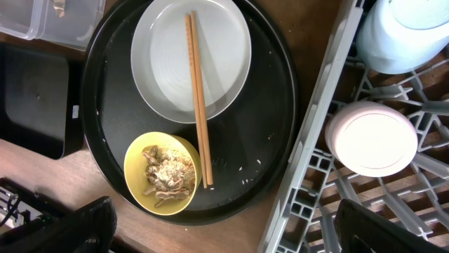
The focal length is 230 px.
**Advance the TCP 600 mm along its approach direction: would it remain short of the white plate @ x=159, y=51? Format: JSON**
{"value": false}

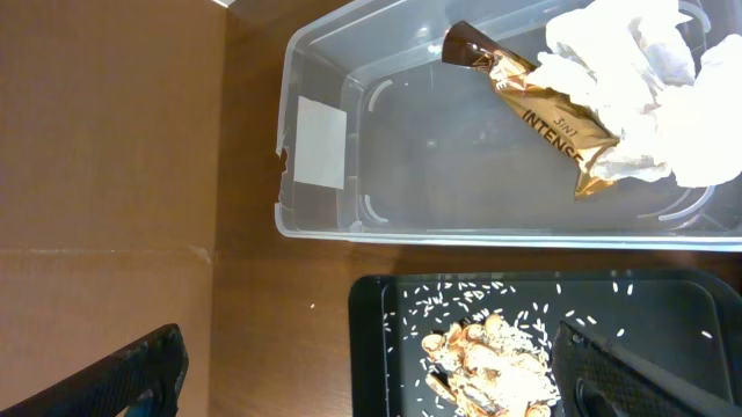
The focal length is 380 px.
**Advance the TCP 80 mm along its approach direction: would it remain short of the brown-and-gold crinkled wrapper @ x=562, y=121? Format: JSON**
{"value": true}

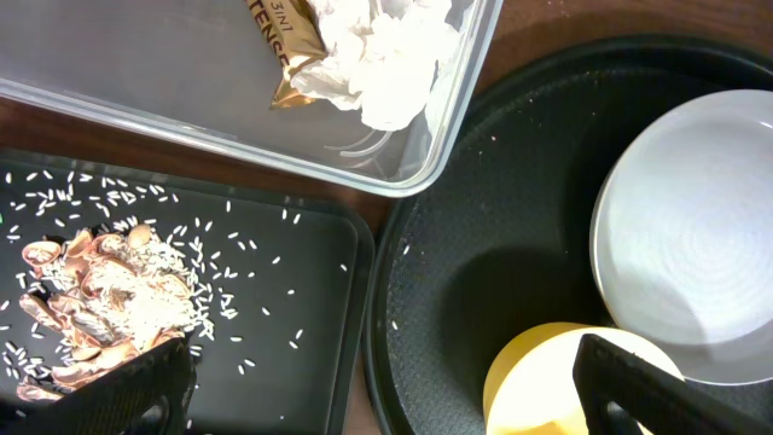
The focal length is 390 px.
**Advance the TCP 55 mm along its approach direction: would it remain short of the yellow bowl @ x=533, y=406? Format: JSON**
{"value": true}

